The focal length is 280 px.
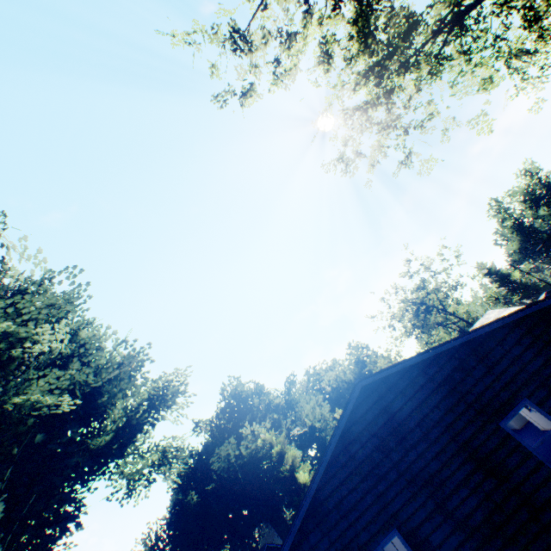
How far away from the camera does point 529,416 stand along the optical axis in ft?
47.4

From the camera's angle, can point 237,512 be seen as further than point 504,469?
Yes

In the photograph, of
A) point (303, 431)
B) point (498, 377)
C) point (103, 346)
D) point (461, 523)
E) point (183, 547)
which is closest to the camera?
point (461, 523)

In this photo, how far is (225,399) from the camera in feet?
162

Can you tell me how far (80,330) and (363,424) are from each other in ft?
89.7

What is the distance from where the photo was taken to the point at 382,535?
7500mm

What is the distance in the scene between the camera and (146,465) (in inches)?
1091

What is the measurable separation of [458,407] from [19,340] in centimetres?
2469

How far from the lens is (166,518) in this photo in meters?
34.7

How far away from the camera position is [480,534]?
22.3ft

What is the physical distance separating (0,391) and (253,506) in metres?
33.4

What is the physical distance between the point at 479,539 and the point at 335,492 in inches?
141

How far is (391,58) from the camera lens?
11.4m

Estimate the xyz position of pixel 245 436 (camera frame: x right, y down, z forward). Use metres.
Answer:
(-4.31, 23.44, 40.00)

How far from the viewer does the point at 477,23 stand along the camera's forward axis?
44.8 ft

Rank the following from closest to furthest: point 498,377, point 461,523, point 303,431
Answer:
point 461,523 → point 498,377 → point 303,431

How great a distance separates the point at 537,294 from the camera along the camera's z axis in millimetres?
79438

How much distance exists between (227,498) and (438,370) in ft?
132

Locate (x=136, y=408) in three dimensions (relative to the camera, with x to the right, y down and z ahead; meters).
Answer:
(-14.19, 13.57, 28.11)

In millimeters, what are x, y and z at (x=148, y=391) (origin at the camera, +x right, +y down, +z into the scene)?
(-13065, 11913, 28344)

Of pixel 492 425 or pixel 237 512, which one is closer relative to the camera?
pixel 492 425

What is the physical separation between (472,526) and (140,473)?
30378 mm

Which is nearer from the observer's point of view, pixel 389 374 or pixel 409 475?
pixel 409 475
